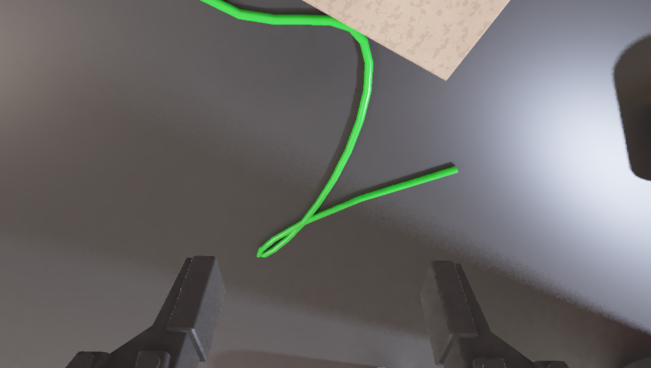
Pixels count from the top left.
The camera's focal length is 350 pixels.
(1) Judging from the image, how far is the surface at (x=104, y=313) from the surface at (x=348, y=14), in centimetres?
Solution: 31.5 centimetres
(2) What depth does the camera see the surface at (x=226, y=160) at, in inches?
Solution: 7.6 inches
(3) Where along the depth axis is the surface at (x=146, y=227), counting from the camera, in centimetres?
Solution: 22.9 centimetres
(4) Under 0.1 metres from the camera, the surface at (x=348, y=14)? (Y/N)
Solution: N
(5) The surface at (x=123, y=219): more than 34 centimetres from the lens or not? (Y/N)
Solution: N
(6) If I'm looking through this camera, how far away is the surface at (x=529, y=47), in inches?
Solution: 6.0 inches
